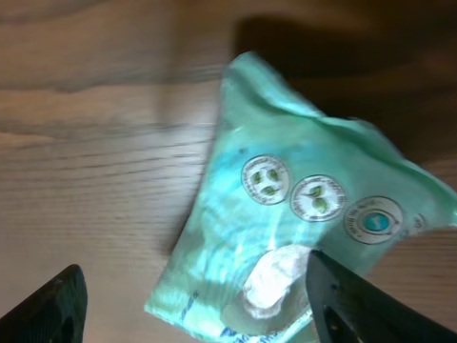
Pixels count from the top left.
[request] Is the green packet beyond where the jaws end up after a 3 centimeters advance along their pointing direction?
[reply] nope
[request] Horizontal alignment with the green packet requires moving which way, left or right? Tell me briefly.
[reply] Right!
